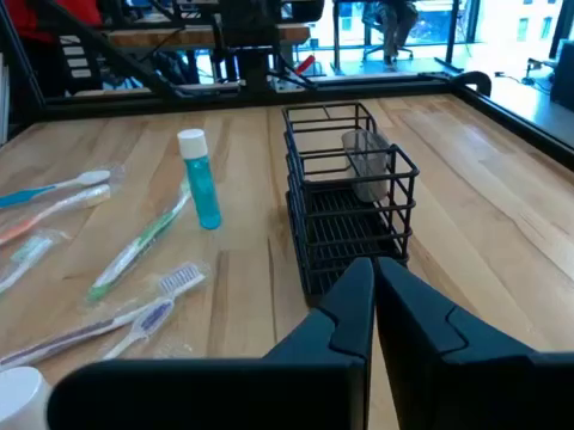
Operator: Scanning upward from the bottom edge of the image, which of the white-capped blue bottle at pixel x=194, y=149 or the white cap at pixel x=5, y=405 do you hit last?
Robot: The white-capped blue bottle.
Operator: A hand reaching in from which edge of the photo is more likely to knock the white cap at pixel x=5, y=405, right or left?
Robot: Left.
